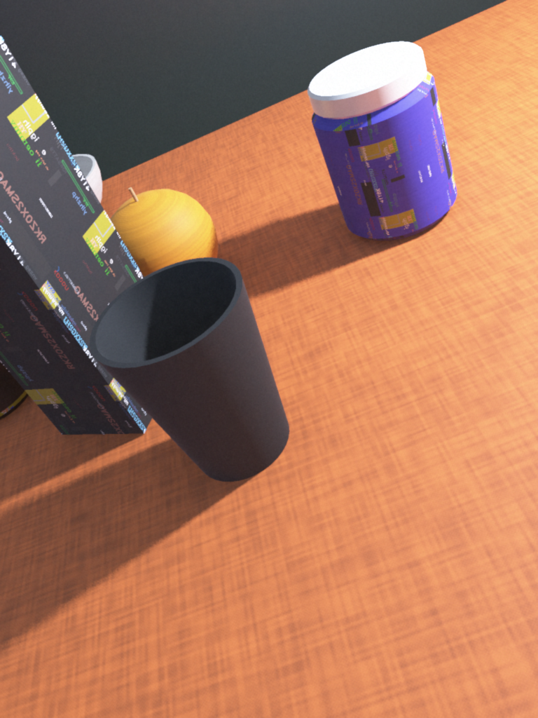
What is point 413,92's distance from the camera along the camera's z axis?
1.281 ft

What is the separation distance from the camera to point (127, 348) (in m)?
0.325

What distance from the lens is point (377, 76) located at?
38.7 centimetres

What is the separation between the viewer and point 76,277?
1.142 ft

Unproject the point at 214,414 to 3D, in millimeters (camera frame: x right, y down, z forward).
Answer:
(-25, 25, 298)

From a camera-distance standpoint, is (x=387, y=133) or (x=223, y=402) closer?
(x=223, y=402)

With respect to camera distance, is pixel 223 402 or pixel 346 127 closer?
pixel 223 402

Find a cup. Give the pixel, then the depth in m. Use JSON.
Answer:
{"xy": [202, 376], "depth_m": 0.282}

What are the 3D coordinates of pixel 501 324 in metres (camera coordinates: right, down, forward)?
(0.125, -0.018, 0.351)

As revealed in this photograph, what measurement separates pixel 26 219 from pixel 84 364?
0.083 m

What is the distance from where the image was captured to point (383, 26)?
0.983m

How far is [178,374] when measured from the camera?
27.7 cm

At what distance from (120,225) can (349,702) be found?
0.330 meters

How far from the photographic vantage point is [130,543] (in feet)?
1.091

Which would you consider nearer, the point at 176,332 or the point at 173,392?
the point at 173,392

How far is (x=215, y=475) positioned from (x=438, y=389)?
122 mm

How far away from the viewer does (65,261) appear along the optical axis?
34.1 centimetres

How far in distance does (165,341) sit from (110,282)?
5.8 centimetres
